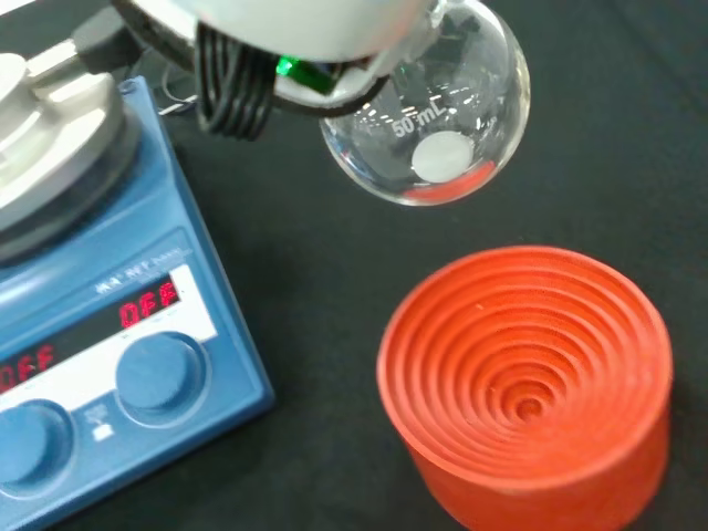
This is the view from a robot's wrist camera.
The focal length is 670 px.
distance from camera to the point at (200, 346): 11.7 inches
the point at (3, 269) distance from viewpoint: 13.6 inches
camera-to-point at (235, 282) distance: 14.6 inches
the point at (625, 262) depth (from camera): 12.0 inches
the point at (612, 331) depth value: 9.2 inches
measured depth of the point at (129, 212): 13.4 inches
